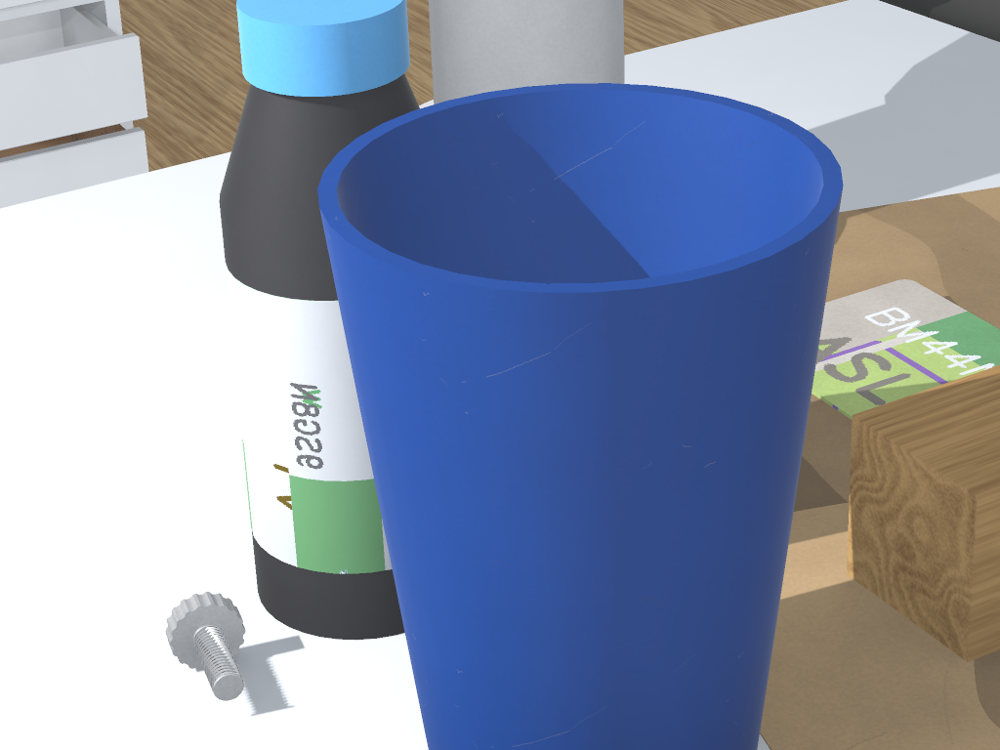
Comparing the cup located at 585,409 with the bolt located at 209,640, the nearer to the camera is the cup.
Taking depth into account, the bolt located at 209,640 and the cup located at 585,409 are 12cm apart.
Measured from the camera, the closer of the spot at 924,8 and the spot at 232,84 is the spot at 924,8.
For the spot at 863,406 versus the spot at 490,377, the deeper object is the spot at 863,406.
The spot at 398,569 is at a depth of 40cm.
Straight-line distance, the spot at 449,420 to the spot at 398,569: 4cm.
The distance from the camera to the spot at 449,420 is 37cm.
